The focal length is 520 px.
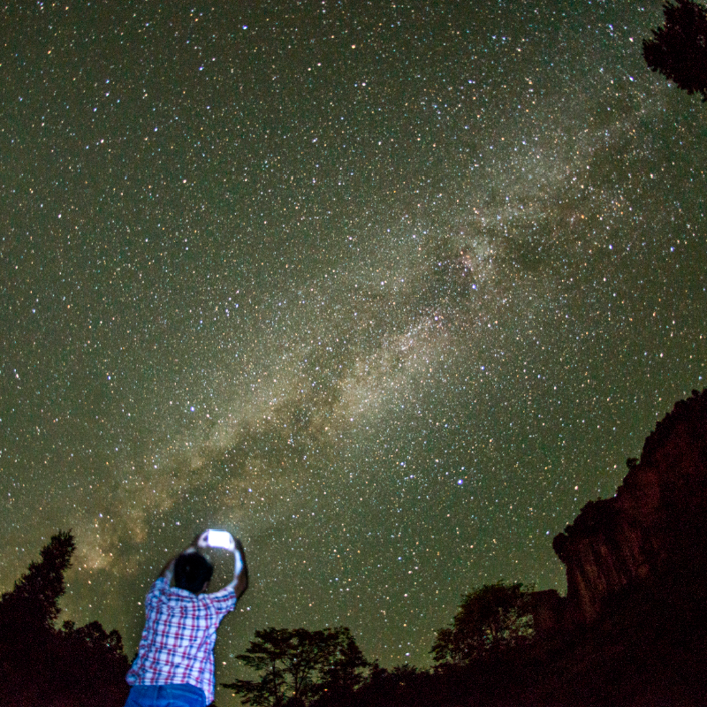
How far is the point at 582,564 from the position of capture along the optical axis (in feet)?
110

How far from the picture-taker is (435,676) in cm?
2764

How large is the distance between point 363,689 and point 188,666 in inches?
1175

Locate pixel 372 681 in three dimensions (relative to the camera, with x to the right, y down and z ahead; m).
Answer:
(1.03, 17.87, 28.38)

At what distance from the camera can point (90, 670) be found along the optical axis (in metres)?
27.8

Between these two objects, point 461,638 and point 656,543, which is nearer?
point 656,543

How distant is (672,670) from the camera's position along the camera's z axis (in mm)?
11102

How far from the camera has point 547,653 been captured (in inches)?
872

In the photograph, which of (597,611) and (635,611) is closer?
(635,611)

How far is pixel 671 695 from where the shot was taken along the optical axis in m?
9.71

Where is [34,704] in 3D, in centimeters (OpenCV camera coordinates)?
(-1360, 1496, 2220)

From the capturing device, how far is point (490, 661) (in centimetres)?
2722

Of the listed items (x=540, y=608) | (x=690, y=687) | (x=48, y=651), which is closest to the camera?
(x=690, y=687)

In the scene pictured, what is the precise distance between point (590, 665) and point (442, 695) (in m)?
8.72

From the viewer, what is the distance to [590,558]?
108 ft

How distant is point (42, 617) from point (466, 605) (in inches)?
1075

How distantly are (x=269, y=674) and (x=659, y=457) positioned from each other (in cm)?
2636

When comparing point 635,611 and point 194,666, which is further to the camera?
point 635,611

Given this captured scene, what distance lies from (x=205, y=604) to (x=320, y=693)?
32.4 meters

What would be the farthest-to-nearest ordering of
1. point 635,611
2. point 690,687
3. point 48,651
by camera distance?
point 48,651 → point 635,611 → point 690,687

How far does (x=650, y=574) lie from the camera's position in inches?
1070

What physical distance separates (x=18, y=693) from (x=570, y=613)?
2996 centimetres

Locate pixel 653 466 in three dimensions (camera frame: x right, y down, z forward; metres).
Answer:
(17.23, 6.47, 29.94)
